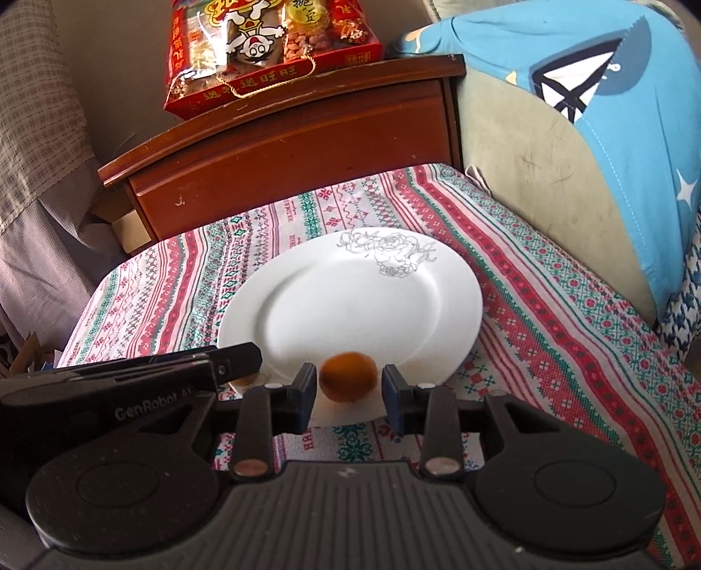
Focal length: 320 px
Give the depth of the spot at pixel (583,384) relative to the camera. In m, please. Answer in a sentence. From the lens, the spot at pixel (583,384) is about 0.155 meters away.
how far apart the spot at pixel (583,384) and the spot at pixel (238,370)
In m, please. Answer in a sentence. The spot at pixel (583,384) and the spot at pixel (238,370) sit about 0.199 meters from each other.
Could you tell me how far apart the spot at pixel (355,328) and the spot at pixel (132,507) really are in m? Answer in a sentence. The Euclidean distance from the spot at pixel (355,328) to the spot at pixel (132,507) measures 0.206 meters.
What's farther from the viewpoint: the spot at pixel (132,507) or the spot at pixel (570,427)? Answer in a sentence. Out of the spot at pixel (132,507) and the spot at pixel (570,427), the one further from the camera is the spot at pixel (570,427).
What distance is the spot at pixel (367,136) from the camera at in m? Answer in a sentence. The range from the camera to the spot at pixel (367,136) is 0.376 meters.
i need the depth for the spot at pixel (238,370)
In m, please. Answer in a sentence. The spot at pixel (238,370) sits 0.153 meters from the camera.
